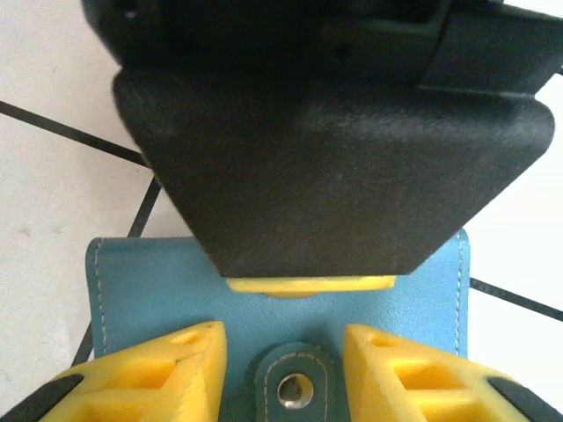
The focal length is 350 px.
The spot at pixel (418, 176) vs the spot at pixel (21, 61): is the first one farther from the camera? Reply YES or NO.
NO.
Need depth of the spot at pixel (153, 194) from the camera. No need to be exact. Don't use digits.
Twelve centimetres.
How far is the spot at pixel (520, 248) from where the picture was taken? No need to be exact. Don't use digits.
Thirteen centimetres.
